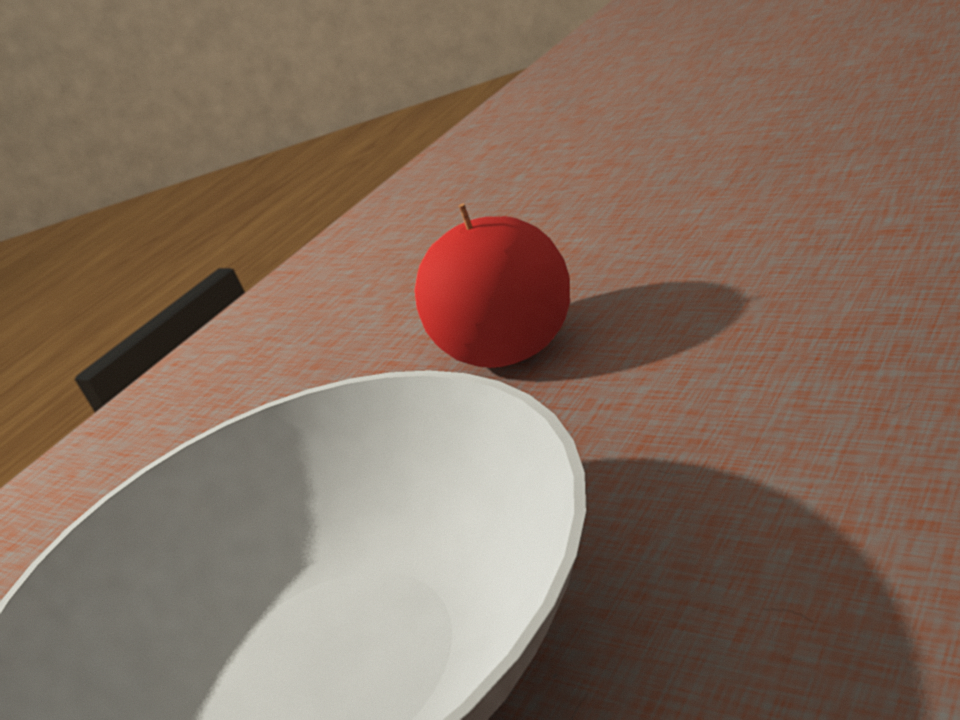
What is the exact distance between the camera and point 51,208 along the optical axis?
11.380 ft

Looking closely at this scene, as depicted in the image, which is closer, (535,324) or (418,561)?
(418,561)

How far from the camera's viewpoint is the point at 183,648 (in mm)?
319

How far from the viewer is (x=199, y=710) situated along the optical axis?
11.74 inches

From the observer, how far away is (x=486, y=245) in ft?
1.274

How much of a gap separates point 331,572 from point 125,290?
97.49 inches

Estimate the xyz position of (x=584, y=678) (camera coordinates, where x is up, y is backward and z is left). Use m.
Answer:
(-0.083, -0.267, -0.027)

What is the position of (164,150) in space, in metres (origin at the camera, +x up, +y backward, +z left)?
(0.690, -3.366, 1.039)

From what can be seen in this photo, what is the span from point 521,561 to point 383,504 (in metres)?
0.068

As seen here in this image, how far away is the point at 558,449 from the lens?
0.281 m

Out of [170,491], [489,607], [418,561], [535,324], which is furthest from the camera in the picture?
[535,324]

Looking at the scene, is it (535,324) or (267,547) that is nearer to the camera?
(267,547)

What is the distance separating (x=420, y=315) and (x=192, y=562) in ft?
0.428

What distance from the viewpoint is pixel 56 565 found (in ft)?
1.039

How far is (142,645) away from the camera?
12.43 inches

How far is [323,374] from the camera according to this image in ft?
1.531

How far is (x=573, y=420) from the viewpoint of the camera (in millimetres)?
370

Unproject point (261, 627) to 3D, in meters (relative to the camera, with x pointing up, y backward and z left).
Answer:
(-0.084, -0.321, 0.069)

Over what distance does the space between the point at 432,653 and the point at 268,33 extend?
315.7 cm

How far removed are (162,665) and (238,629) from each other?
0.025 metres

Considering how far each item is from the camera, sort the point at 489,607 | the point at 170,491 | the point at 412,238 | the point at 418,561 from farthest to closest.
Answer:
the point at 412,238 > the point at 170,491 > the point at 418,561 > the point at 489,607

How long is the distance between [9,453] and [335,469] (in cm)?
188.8
